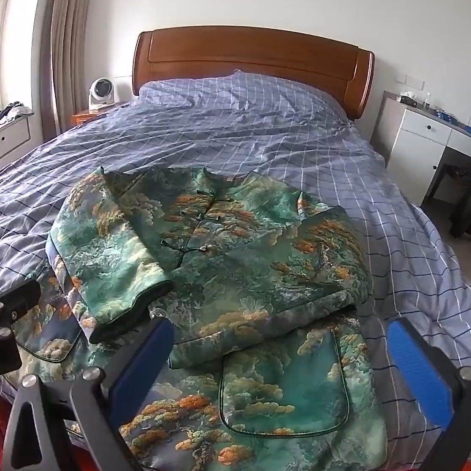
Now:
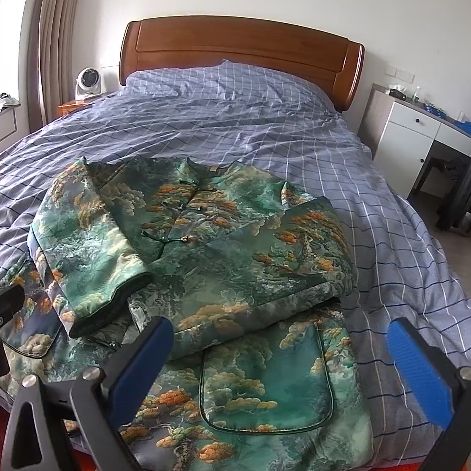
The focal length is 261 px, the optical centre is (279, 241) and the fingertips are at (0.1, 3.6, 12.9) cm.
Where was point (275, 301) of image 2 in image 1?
[293, 308]
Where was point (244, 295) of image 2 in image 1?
[264, 303]
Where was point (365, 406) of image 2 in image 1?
[380, 410]
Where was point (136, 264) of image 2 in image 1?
[156, 272]
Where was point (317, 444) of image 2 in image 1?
[333, 447]
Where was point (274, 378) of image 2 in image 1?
[291, 383]
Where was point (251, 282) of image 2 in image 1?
[270, 291]
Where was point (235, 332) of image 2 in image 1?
[255, 339]
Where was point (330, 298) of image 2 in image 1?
[346, 305]
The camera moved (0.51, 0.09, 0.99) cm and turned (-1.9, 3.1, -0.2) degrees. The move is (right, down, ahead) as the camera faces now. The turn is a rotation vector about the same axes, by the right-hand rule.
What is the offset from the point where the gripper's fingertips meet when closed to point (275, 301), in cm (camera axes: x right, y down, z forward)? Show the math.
Match in image 1: (293, 308)
Lens distortion: small
With the camera's turn undone = (293, 308) rotated by (1.9, -3.1, 0.2) degrees = (279, 299)
Shift in x = 279 - 275 = 4 px, too small to triangulate
Estimated depth ≈ 31.1 cm
Right of the camera ≈ -0.5 cm
Down from the camera ≈ 7.3 cm
Offset = (right, down, depth) - fingertips = (-0.5, 7.3, 31.1) - (0.1, 3.6, 12.9) = (-0.6, 3.7, 18.2) cm
Would closing now pinch that exact spot? no
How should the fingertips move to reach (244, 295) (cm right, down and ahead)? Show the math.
Match in image 1: (264, 303)
Lens distortion: small
With the camera's turn undone = (264, 303) rotated by (1.9, -3.1, 0.2) degrees = (250, 294)
Shift in x = 250 - 244 = 6 px, too small to triangulate
Estimated depth ≈ 31.0 cm
Right of the camera ≈ -4.2 cm
Down from the camera ≈ 6.6 cm
Offset = (right, down, depth) - fingertips = (-4.2, 6.6, 31.0) - (0.1, 3.6, 12.9) = (-4.3, 3.0, 18.1) cm
Would closing now pinch that exact spot? no
